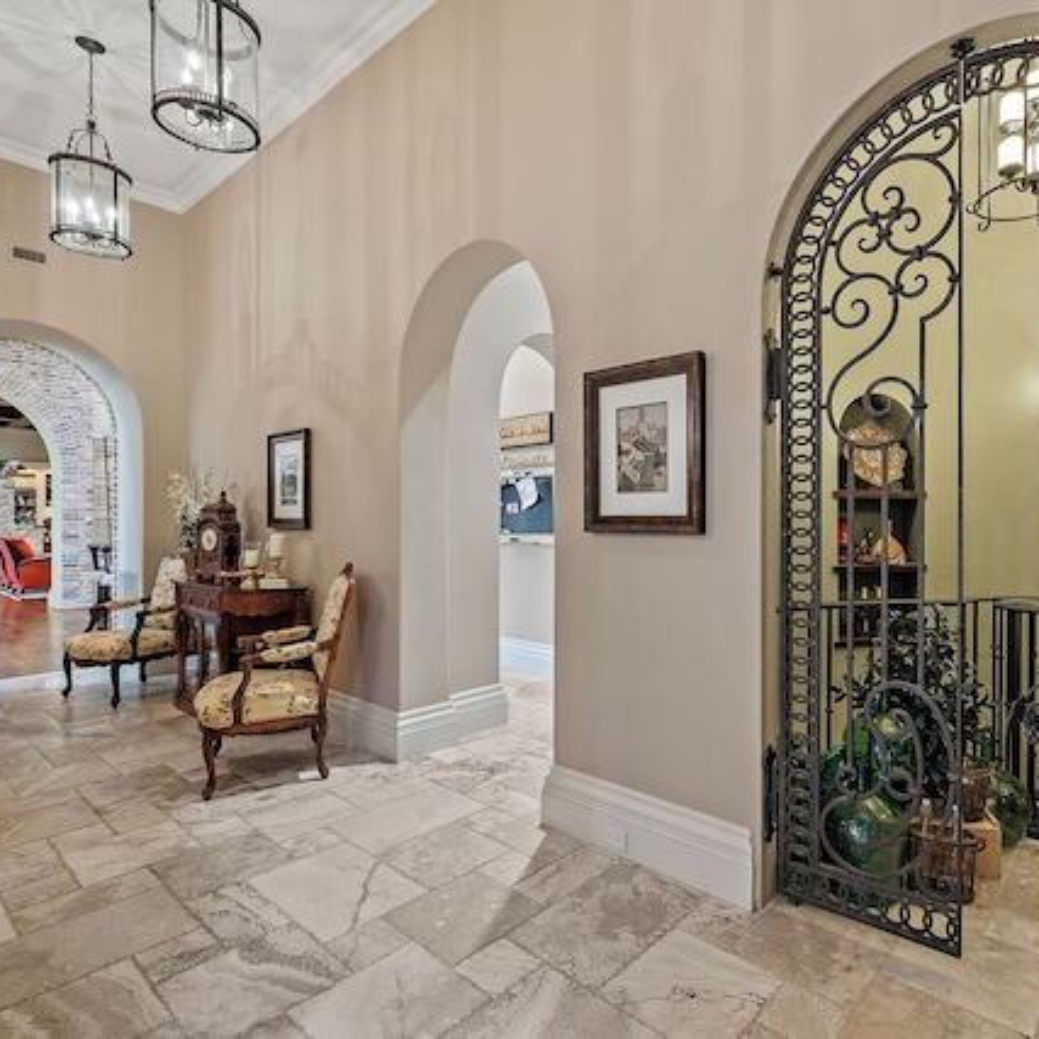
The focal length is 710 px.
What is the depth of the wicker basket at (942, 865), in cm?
239.3
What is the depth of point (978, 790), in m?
2.66
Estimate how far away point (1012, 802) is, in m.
2.90
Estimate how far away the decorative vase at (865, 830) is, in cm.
242.2
